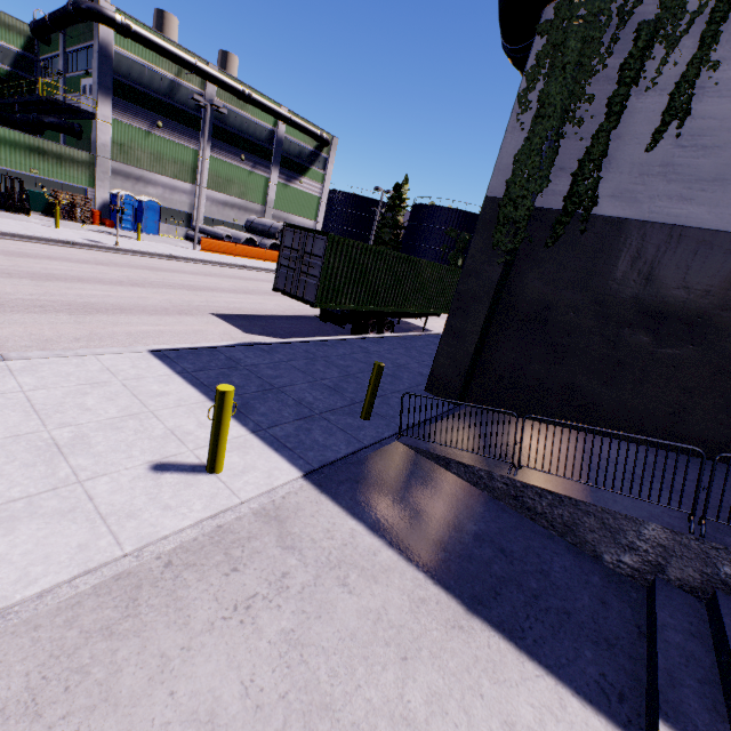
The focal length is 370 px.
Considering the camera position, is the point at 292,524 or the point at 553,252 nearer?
the point at 292,524

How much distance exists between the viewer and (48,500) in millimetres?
3746

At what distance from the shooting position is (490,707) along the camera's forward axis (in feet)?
9.71

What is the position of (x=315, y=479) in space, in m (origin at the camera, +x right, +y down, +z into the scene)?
(-0.71, 1.62, 5.20)

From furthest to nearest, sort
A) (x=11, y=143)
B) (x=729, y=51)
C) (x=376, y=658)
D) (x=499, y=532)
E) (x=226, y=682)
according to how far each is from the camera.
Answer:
1. (x=11, y=143)
2. (x=729, y=51)
3. (x=499, y=532)
4. (x=376, y=658)
5. (x=226, y=682)

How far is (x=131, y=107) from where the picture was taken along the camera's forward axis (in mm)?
29031

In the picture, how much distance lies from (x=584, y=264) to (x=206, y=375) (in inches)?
324

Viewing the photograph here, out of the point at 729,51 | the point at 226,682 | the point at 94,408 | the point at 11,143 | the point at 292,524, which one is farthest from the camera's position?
the point at 11,143

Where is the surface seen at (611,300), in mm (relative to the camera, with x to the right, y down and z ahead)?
(5069, -1329, 7527)

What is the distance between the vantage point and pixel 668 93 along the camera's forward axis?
6.70m

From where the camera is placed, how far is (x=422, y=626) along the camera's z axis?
348 cm

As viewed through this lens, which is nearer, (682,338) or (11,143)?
(682,338)

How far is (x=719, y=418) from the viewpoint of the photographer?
6711 mm

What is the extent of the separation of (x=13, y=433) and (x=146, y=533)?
2503mm

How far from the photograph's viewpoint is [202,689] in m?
2.62

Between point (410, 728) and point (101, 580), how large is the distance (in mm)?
2782

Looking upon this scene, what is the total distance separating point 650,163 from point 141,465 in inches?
392

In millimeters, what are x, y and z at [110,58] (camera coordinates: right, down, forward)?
(-18781, -22563, 26891)

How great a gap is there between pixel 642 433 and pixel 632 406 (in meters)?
0.58

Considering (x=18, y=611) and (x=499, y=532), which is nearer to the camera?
(x=18, y=611)

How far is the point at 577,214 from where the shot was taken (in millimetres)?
7746

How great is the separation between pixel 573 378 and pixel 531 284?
231 centimetres

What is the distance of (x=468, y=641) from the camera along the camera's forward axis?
345 cm
